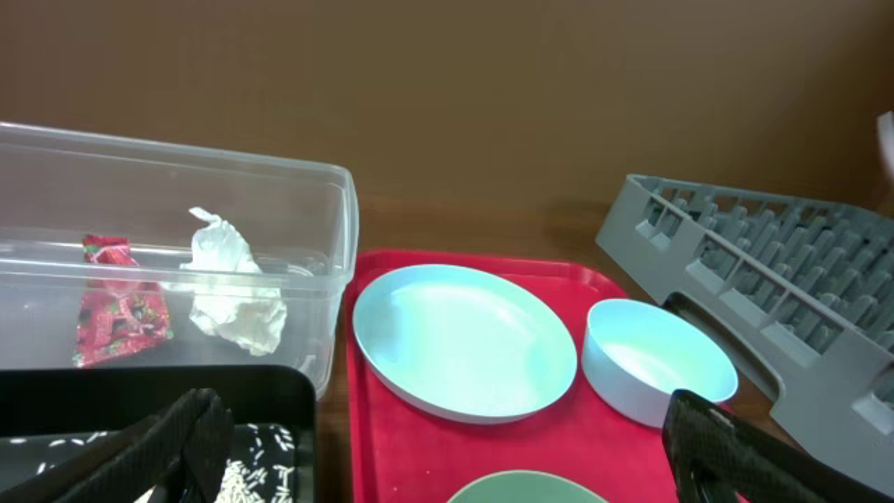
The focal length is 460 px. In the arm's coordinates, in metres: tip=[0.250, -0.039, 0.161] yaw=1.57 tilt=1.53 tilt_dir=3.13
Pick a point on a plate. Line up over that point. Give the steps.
Plate: pixel (467, 344)
Where the gripper would land: below the image
Gap right in the image ≈ 0.053 m
Gap up in the image ≈ 0.232 m
Image right, in the arm's axes = (cos(yaw), sin(yaw)) = (cos(1.57), sin(1.57)) = (0.001, 1.000)
Image up, in the arm's axes = (-sin(yaw), cos(yaw)) = (-1.000, 0.001)
Move = gap right * image right + gap up * image up = 0.053 * (0.001, 1.000) + 0.232 * (-1.000, 0.001) = (-0.232, 0.053) m
Goal = tip + move = (0.250, -0.039) + (-0.232, 0.053) = (0.018, 0.014) m
Length of the move = sqrt((-0.232)^2 + 0.053^2) = 0.238 m
Already lined up (within 0.02 m)? 0.238 >= 0.02, so no
